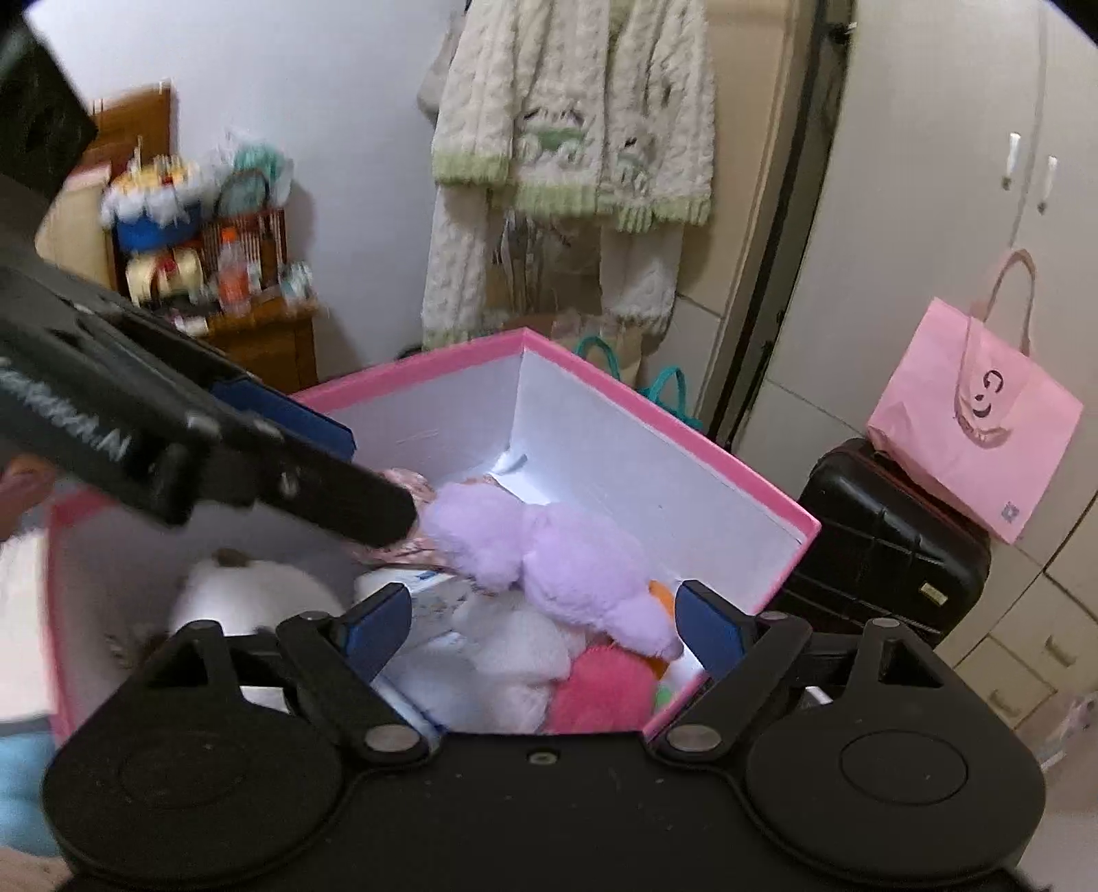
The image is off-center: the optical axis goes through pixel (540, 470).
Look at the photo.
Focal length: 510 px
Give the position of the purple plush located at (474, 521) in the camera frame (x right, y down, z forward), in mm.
(-27, 18, 211)

